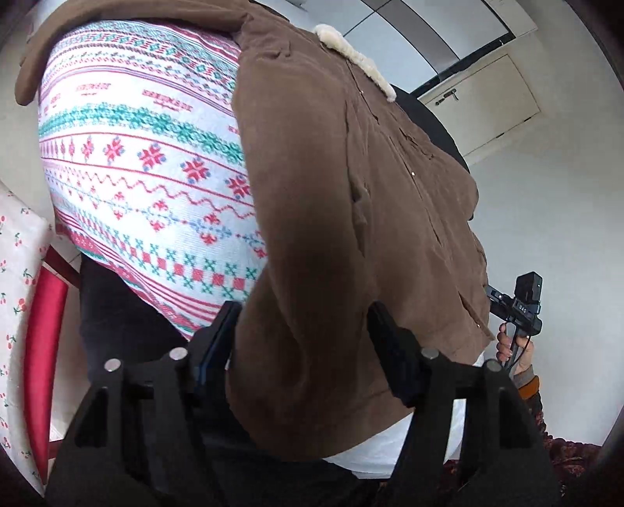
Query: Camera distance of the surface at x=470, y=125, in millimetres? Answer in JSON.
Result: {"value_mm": 2046}
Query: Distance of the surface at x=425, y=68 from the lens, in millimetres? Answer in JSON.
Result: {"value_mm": 1604}
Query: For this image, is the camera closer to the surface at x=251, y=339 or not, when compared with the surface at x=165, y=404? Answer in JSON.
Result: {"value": false}
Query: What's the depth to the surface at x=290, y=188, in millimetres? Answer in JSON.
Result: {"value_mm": 115}
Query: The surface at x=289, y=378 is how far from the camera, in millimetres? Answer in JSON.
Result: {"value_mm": 101}
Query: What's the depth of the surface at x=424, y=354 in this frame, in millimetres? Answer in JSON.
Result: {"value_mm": 70}
